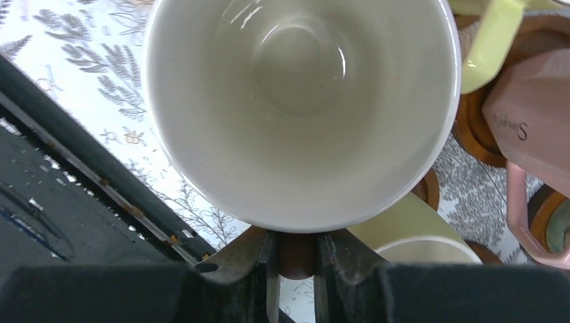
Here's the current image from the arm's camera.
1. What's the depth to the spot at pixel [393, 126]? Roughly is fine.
0.11 metres
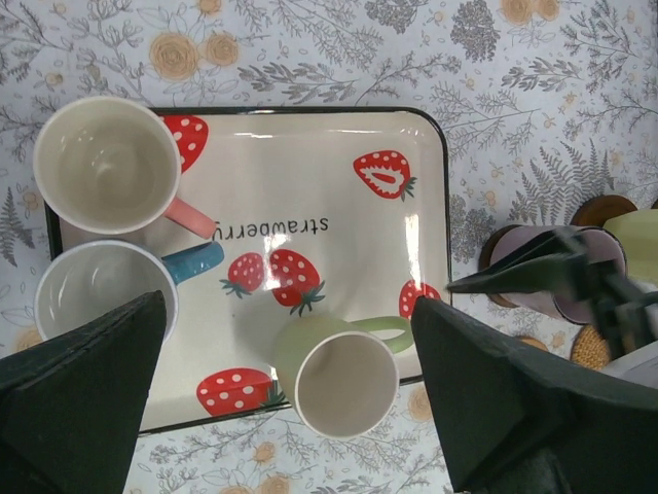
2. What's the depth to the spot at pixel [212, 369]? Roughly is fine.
0.38 metres
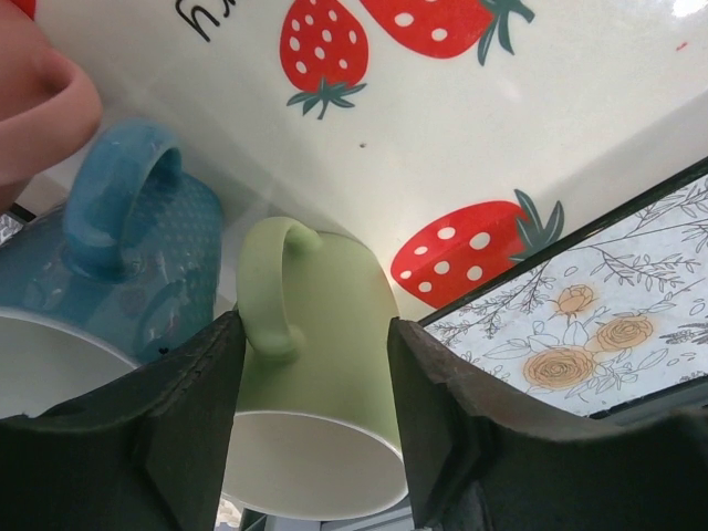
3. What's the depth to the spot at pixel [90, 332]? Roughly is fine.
0.12 metres
